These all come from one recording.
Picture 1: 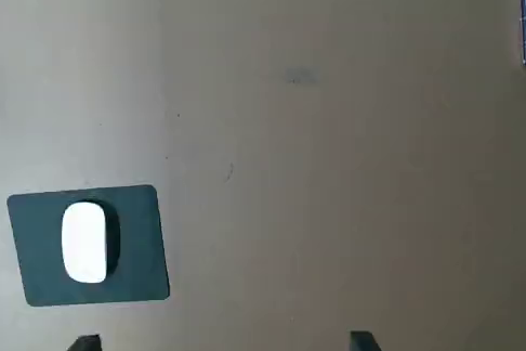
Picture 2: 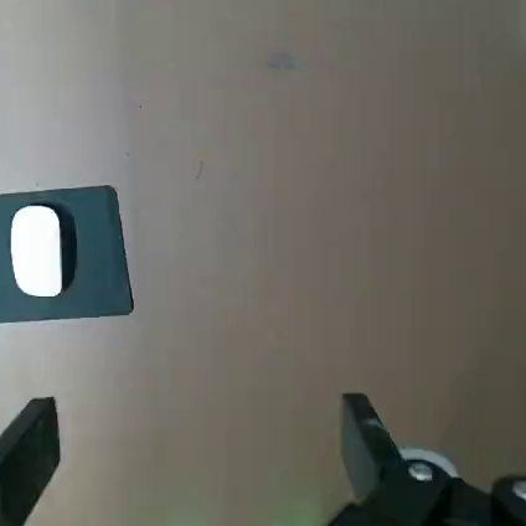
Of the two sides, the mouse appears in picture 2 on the left.
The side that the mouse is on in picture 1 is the left.
